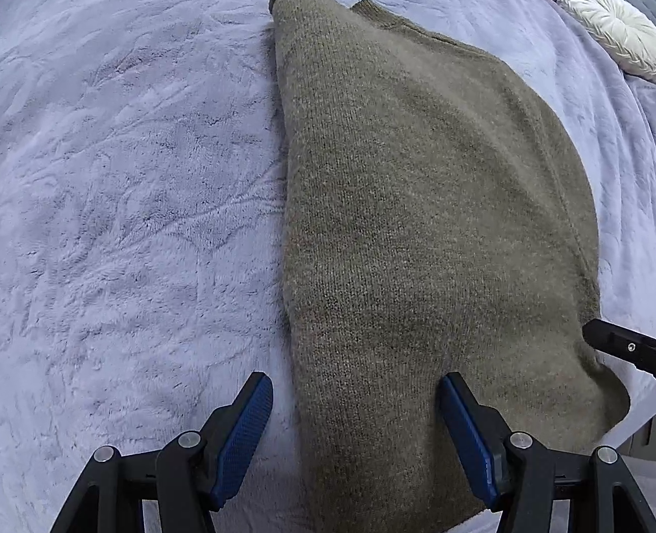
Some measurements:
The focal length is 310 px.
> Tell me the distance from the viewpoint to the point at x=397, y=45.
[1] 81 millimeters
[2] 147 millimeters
2
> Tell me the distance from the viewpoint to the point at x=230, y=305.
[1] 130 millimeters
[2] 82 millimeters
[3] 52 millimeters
1
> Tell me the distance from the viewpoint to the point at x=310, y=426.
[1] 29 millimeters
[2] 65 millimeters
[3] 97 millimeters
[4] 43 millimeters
3
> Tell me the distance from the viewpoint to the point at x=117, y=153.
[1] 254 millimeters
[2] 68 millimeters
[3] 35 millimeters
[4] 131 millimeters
4
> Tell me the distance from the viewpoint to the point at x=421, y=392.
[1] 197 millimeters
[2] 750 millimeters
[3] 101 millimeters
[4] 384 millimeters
3
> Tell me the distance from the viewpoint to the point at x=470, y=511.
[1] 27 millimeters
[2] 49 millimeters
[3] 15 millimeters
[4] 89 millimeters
4
